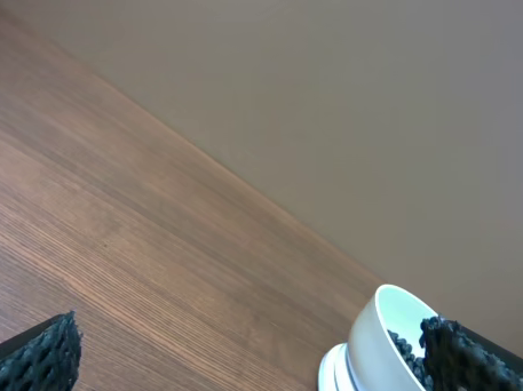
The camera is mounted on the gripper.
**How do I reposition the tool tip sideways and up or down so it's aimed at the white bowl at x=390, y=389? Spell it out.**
ten centimetres right; eighteen centimetres down

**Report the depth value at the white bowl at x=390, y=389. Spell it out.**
twenty-nine centimetres

